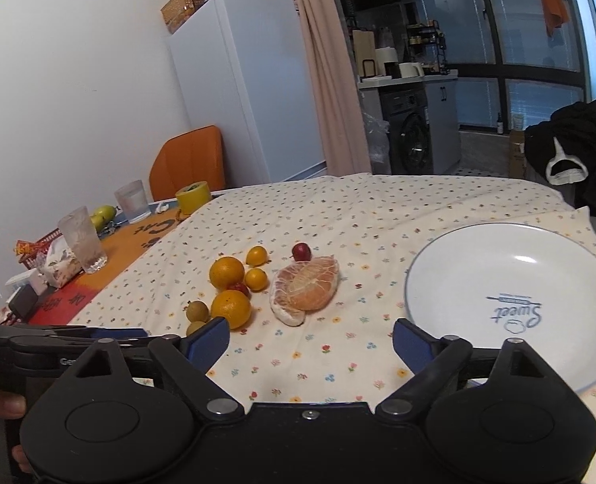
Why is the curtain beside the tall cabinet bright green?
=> It isn't green; it's pinkish-beige.
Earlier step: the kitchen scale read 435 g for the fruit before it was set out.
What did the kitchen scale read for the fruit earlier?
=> 435 g
camera to the floral tablecloth at column 342, row 234 distance pls
In m, please. Number only.
=> 0.393
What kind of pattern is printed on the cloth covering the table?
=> Floral
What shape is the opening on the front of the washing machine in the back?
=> The washing machine's door is round.
